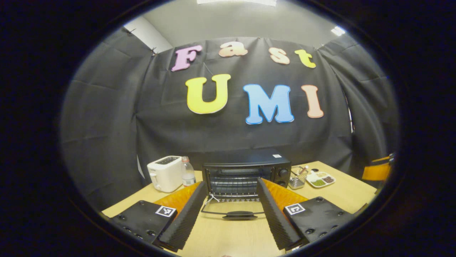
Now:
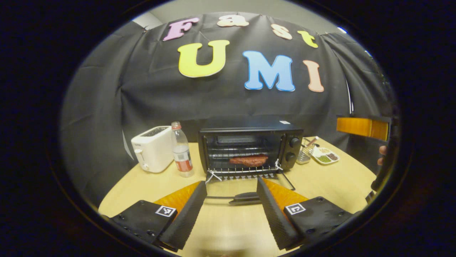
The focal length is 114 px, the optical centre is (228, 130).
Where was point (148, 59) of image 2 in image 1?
[160, 91]
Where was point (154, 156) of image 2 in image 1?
[166, 180]
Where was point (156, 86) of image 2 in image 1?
[168, 119]
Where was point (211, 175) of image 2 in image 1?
[211, 197]
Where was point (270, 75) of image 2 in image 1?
[269, 108]
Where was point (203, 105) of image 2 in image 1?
[209, 138]
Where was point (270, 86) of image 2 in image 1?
[269, 119]
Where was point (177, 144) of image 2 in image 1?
[185, 172]
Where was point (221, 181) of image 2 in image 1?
[219, 202]
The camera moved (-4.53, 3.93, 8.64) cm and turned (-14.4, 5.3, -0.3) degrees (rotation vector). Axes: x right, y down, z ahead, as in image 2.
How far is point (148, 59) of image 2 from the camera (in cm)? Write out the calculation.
Same point in image 1: (160, 91)
Lens distortion: too large to triangulate
Estimated depth ~ 51.3 cm
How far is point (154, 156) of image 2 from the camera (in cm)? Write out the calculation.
Same point in image 1: (166, 180)
Lens distortion: too large to triangulate
Estimated depth ~ 35.6 cm
